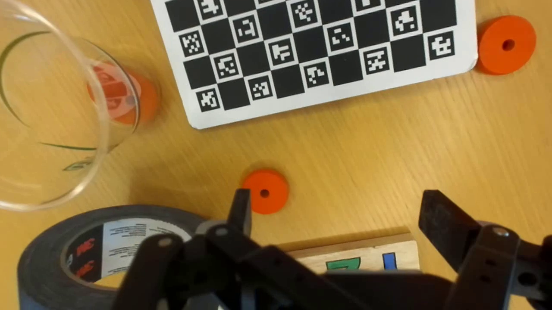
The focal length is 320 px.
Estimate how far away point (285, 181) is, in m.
0.25
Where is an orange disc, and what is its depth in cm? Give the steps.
Position in the image: (274, 200)
Opposite edges: (256, 169), (277, 211)
Apparent span = √((277 - 256)² + (211 - 169)²) = 47 px
Actual span ≈ 3.8 cm
Depth = focal length × actual span / apparent span = 320 × 3.8 / 47 = 25.9 cm
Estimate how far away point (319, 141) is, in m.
0.24
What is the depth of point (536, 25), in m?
0.21
